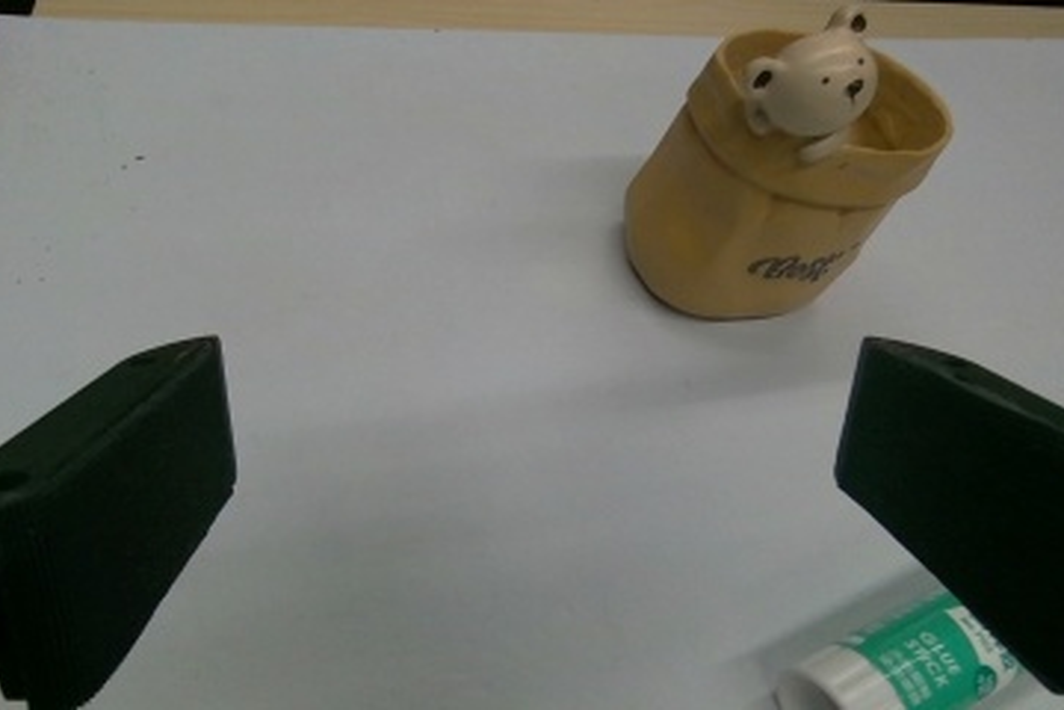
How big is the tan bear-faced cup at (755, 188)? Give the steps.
True size: about 9.6 cm
Edge pixels: (662, 297), (874, 50)
Size in pixels = sqrt((874 - 662)^2 + (297 - 50)^2) = 326 px
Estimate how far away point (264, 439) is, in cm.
18.7
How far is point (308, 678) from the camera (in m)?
0.152
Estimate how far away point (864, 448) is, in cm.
9.1
